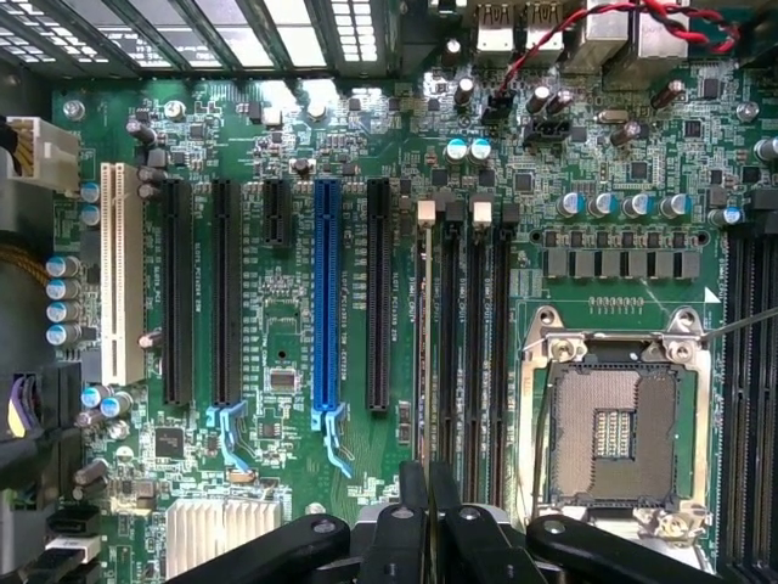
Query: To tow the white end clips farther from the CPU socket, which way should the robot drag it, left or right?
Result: left
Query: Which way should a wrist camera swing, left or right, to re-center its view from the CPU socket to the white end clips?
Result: left
